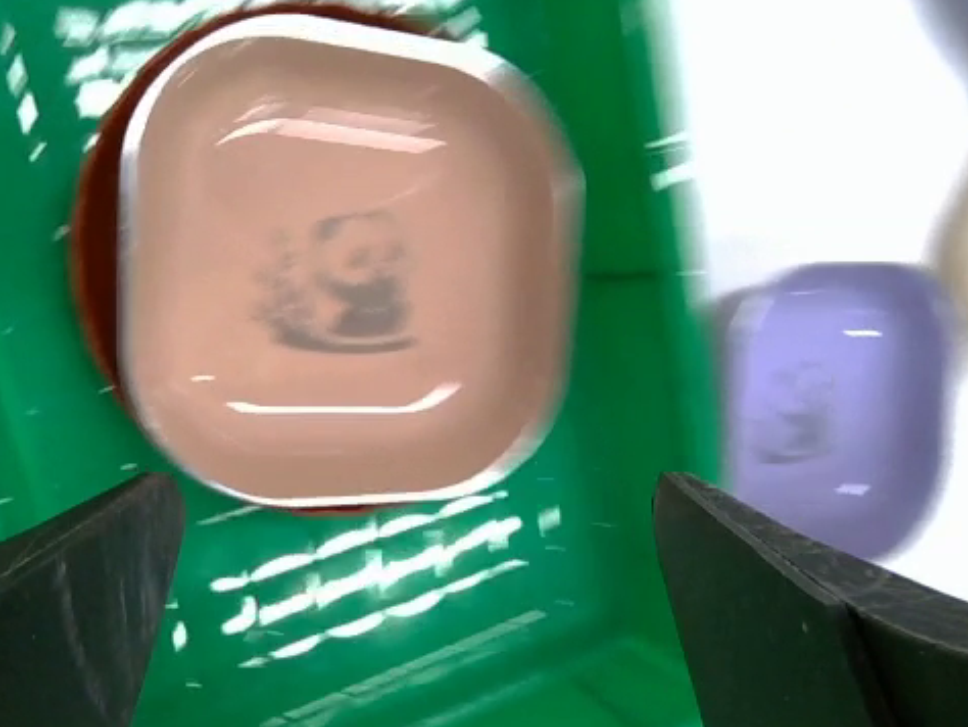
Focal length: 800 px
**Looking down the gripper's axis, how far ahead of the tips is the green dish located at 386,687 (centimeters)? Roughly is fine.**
3 centimeters.

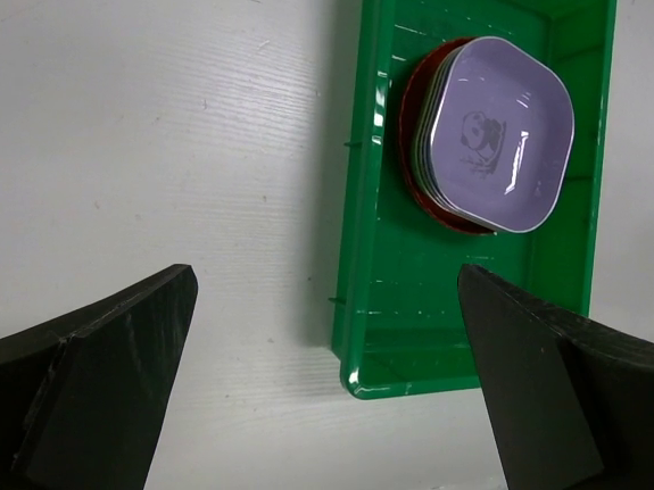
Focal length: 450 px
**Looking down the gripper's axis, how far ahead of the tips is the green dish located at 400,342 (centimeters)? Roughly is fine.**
8 centimeters.

